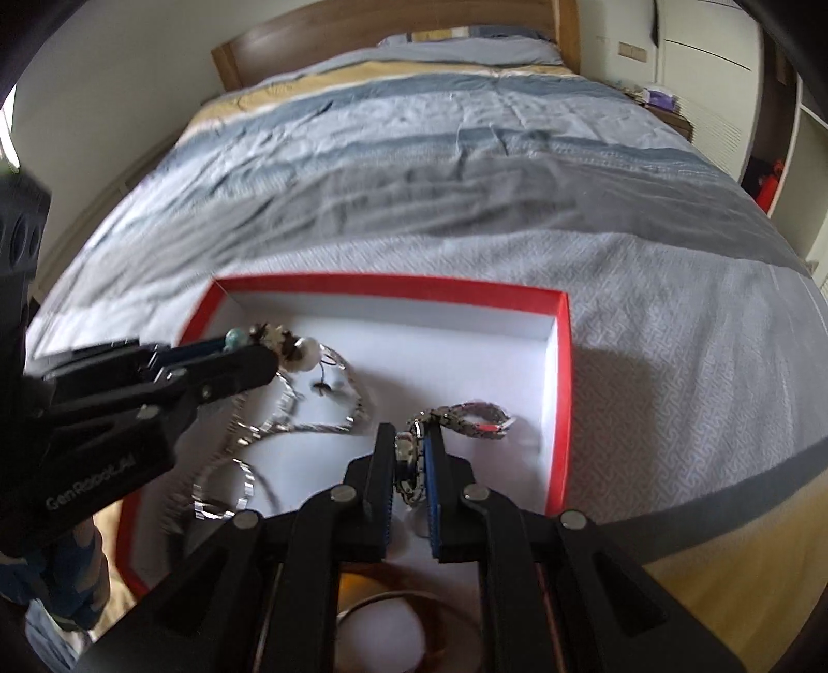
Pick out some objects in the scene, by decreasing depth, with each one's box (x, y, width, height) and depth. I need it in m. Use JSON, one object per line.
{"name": "red and white box", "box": [116, 274, 456, 332], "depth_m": 0.166}
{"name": "silver bracelet", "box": [395, 401, 119, 106], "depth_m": 0.134}

